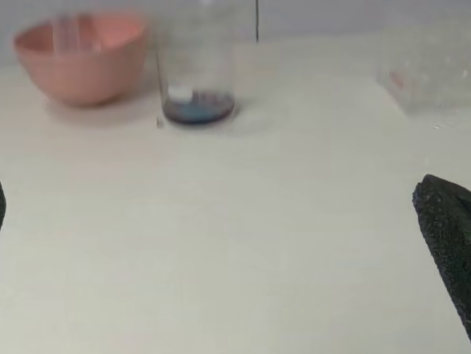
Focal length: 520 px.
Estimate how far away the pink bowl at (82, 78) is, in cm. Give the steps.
Physical size ~ 12.6 cm
Edge pixels: (19, 59), (144, 59)
Apparent size = 144 - 19 = 125 px
Depth = focal length * physical size / apparent size = 520 * 12.6 / 125 = 52.4 cm
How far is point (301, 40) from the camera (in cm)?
68.1
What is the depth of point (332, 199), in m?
0.405
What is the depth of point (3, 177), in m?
0.483
